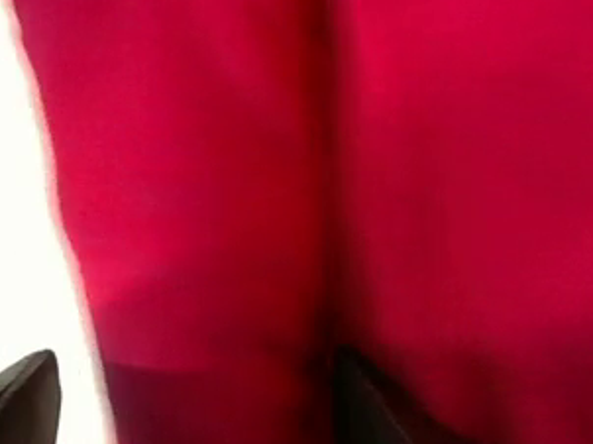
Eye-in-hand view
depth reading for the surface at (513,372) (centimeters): 11.4
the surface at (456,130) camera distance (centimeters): 11.3
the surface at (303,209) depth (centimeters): 12.7
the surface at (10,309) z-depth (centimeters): 30.1
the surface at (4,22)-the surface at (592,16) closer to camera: surface at (592,16)
